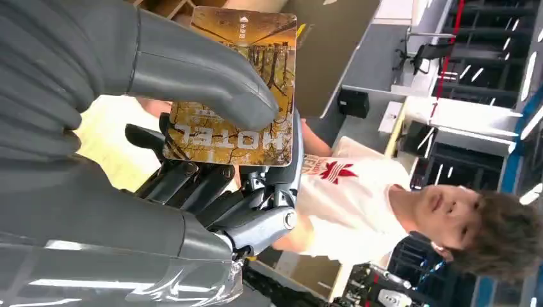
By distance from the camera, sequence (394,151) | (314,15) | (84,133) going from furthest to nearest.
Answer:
1. (394,151)
2. (314,15)
3. (84,133)

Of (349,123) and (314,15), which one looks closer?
(314,15)

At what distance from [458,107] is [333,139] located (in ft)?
12.377

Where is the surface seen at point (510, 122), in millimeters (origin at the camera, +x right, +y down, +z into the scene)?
(4437, -621, 5095)

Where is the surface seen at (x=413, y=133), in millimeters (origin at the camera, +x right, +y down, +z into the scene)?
(1565, -248, 3040)

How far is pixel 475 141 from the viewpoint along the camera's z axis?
5.396 metres

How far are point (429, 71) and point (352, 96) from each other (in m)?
2.476

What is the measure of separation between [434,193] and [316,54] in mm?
436

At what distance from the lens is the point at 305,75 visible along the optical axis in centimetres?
42.9

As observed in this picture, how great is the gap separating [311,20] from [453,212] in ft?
1.645

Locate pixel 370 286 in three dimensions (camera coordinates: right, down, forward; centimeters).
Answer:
(137.6, 182.6, 384.7)

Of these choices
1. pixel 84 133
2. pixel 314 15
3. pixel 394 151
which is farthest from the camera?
pixel 394 151

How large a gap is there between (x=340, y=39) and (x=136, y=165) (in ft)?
1.237

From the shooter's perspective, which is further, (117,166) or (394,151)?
(394,151)

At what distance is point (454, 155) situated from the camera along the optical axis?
551.3 cm

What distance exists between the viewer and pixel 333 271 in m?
2.830

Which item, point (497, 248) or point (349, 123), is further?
point (349, 123)

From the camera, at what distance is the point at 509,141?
5093 mm

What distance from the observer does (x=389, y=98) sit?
3.012m

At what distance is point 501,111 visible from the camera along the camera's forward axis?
5.168 m

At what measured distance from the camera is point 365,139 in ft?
10.202

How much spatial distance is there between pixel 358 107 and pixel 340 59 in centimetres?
286.3

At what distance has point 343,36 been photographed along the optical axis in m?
0.428
